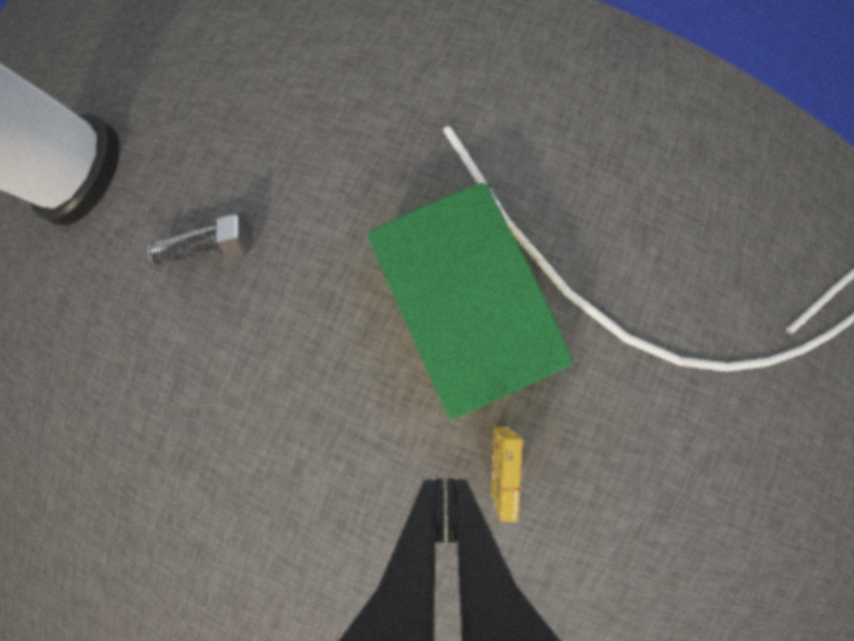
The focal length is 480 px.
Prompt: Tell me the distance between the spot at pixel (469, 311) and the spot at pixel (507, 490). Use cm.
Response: 8.6

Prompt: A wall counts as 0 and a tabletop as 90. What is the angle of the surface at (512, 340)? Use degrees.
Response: 90

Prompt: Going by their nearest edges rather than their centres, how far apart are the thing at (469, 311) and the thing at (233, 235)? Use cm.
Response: 7.9

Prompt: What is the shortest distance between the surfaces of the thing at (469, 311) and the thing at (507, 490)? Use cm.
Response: 1.6

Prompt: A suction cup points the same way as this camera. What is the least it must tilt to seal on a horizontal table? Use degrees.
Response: 9

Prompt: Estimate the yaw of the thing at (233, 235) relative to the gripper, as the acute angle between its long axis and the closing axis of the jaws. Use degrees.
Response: 6

